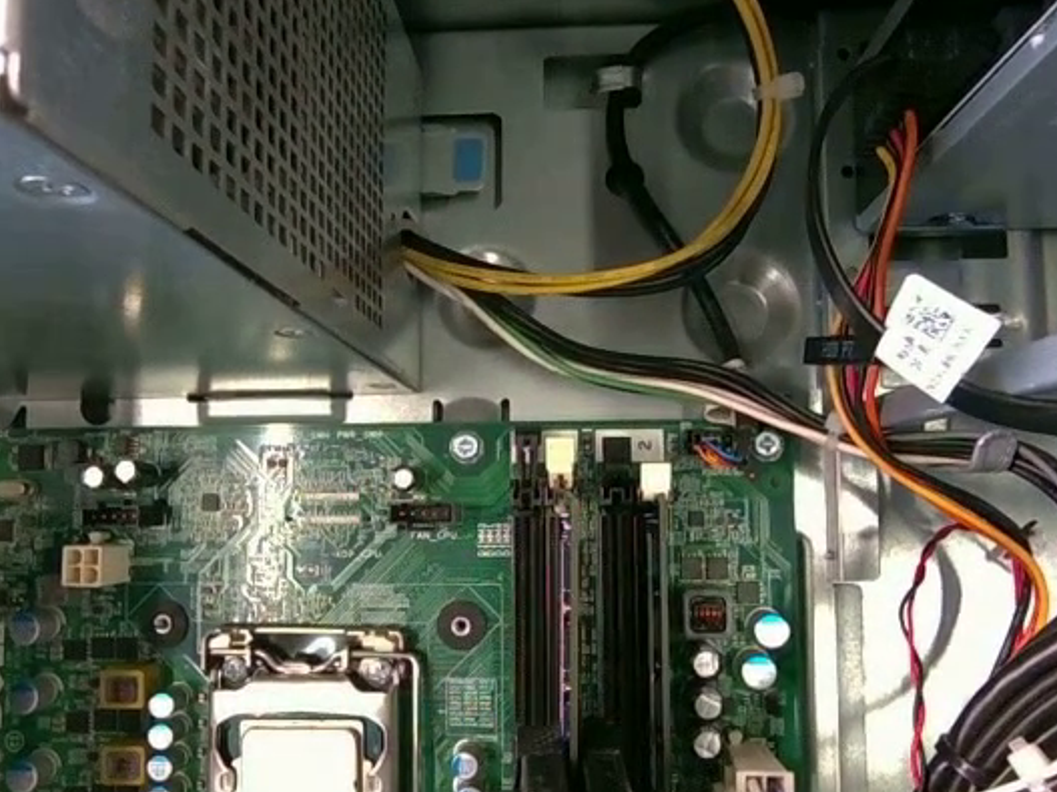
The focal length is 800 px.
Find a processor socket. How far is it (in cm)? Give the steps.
Location: (313, 706)
Edges: (210, 755), (416, 749)
Size in the image = √((416 - 210)² + (755 - 749)²) = 206 px
Real size ≈ 4.9 cm
Distance = focal length · real size / size in the image = 800 · 4.9 / 206 = 19.0 cm
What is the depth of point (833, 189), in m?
0.198
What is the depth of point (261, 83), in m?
0.104
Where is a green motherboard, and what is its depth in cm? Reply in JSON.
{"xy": [81, 578], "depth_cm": 19.2}
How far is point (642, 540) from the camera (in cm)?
18.2
